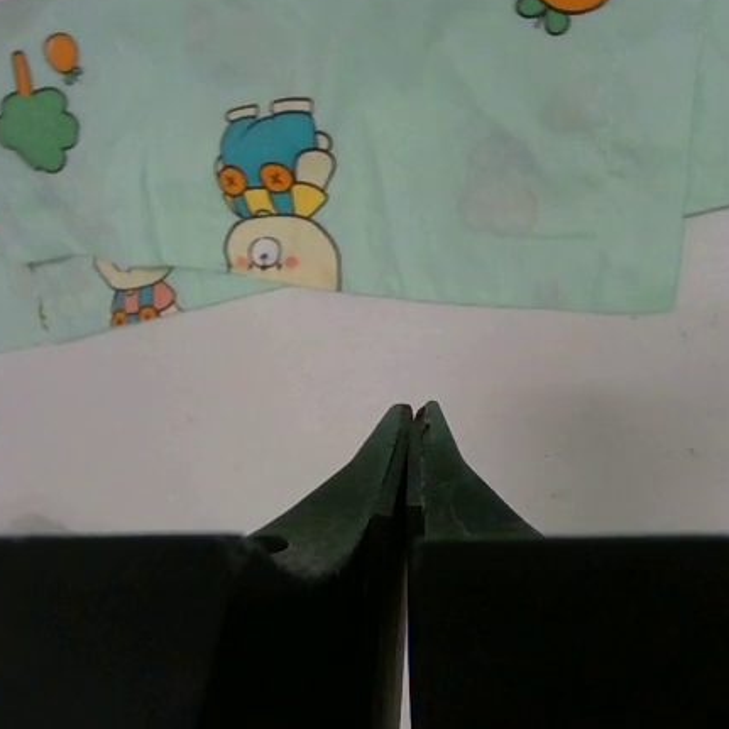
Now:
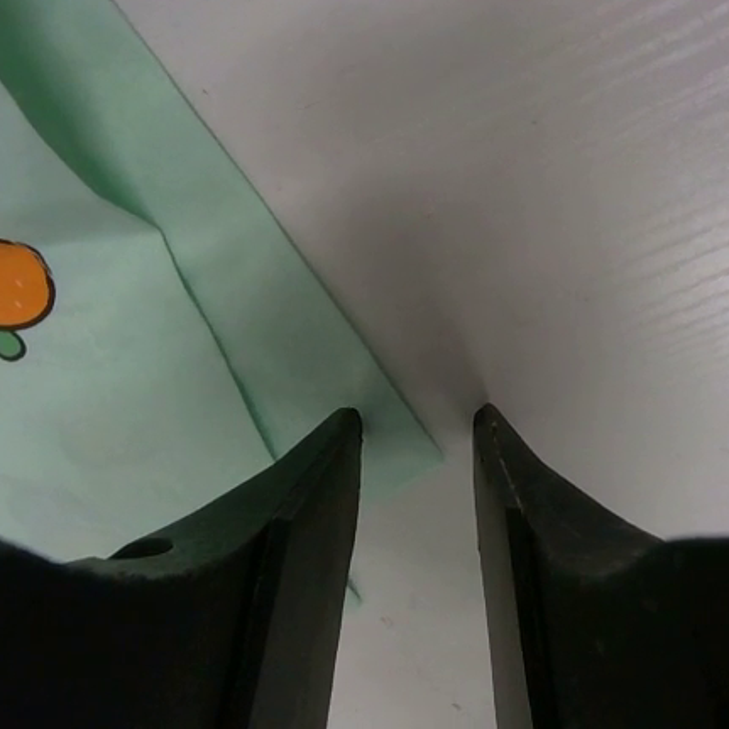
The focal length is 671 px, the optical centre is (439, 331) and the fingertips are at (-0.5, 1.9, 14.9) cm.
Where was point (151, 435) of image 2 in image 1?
[610, 111]
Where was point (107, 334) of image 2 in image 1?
[629, 28]
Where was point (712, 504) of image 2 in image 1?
out of view
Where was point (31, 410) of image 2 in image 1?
[540, 74]
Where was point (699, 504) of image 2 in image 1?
out of view
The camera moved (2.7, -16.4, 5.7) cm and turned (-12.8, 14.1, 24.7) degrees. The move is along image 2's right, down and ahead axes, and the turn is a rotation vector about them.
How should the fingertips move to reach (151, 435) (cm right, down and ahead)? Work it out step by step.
Match in image 1: (610, 111)
Lens distortion: small
Without the rotation = (610, 111) rotated by (12.8, -14.1, -24.7) degrees = (304, -85)
Parallax in y = -85 - 435 = -520 px
Pixels from centre = -85 - 331 = -416 px
Depth = (focal length · move down - pixels from centre · move ahead) / parallax = (671 · (-16.4) - (-416) · 5.7) / (-520) = (-11004.4 - (-2371.2)) / (-520) = -8633.2 / (-520) = 16.6 cm
Right of the camera = (x - centre x) · depth / focal length = (151 - 439) · 16.6 / 671 = -7.1 cm
Down from the camera = (y - centre y) · depth / focal length = (435 - 331) · 16.6 / 671 = 2.6 cm
Offset = (right, down, depth) - fingertips = (-7.1, 2.6, 16.6) - (-0.5, 1.9, 14.9) = (-6.6, 0.7, 1.7) cm
Would closing now pinch that exact spot? no
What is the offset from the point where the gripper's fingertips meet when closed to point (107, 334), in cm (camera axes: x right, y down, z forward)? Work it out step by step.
Match in image 1: (629, 28)
Lens distortion: small
Without the rotation = (629, 28) rotated by (12.8, -14.1, -24.7) degrees = (283, -191)
Parallax in y = -191 - 334 = -525 px
Pixels from centre = -191 - 331 = -522 px
Depth = (focal length · move down - pixels from centre · move ahead) / parallax = (671 · (-16.4) - (-522) · 5.7) / (-525) = (-11004.4 - (-2975.4)) / (-525) = -8029 / (-525) = 15.3 cm
Right of the camera = (x - centre x) · depth / focal length = (107 - 439) · 15.3 / 671 = -7.6 cm
Down from the camera = (y - centre y) · depth / focal length = (334 - 331) · 15.3 / 671 = 0.1 cm
Offset = (right, down, depth) - fingertips = (-7.6, 0.1, 15.3) - (-0.5, 1.9, 14.9) = (-7.1, -1.8, 0.4) cm
Would closing now pinch that exact spot? no
